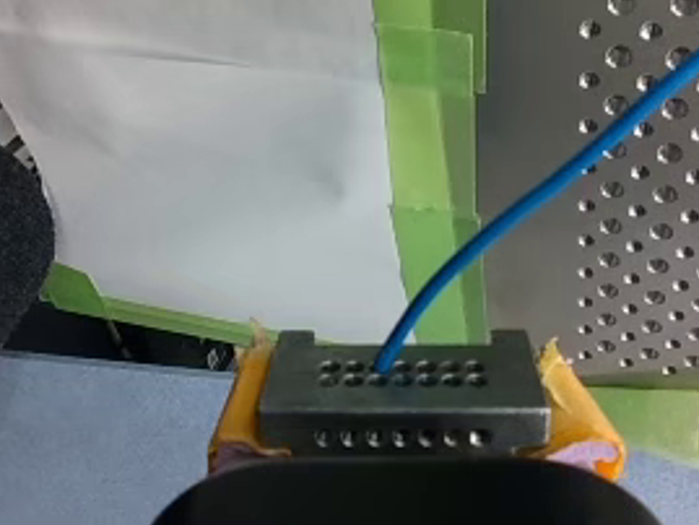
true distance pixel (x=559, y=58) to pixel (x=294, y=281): 21.5 centimetres
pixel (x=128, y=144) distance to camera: 43.3 centimetres
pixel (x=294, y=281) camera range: 44.6 centimetres
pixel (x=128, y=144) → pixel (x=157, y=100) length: 4.7 centimetres
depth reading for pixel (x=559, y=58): 28.1 centimetres
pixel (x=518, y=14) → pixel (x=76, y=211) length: 32.5 centimetres
